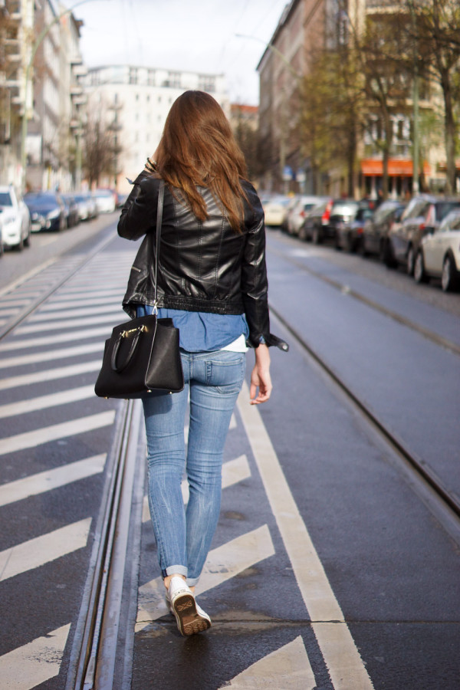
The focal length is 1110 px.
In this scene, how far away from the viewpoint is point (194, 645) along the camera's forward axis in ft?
12.1

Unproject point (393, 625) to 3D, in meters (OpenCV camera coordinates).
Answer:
(0.58, 0.99, 3.89)

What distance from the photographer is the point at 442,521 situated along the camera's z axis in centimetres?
528

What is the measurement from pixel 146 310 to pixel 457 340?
9.08m

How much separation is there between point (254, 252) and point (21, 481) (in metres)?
2.66

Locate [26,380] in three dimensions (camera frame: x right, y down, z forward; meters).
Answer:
(-1.68, 0.29, 9.12)

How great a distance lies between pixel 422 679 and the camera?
11.3ft

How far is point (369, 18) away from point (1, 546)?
3617 centimetres

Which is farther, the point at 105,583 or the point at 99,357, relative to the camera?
the point at 99,357

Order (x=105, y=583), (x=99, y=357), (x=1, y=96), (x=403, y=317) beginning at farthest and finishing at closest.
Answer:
(x=1, y=96) > (x=403, y=317) > (x=99, y=357) > (x=105, y=583)

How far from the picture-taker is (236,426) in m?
7.51

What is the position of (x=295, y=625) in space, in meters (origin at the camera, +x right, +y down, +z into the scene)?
(0.23, 0.98, 3.87)

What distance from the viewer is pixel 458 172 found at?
36.6m

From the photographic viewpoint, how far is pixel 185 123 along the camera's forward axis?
11.7 ft

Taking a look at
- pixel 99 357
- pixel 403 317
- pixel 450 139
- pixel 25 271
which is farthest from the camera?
pixel 450 139

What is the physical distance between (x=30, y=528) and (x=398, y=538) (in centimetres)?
167

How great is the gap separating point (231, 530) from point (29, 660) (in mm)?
1670

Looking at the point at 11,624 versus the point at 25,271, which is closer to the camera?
the point at 11,624

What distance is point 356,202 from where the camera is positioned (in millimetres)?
36469

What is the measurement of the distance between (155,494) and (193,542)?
238 mm

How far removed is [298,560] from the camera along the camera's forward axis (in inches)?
182

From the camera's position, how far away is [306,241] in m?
41.0

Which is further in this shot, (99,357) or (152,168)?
(99,357)
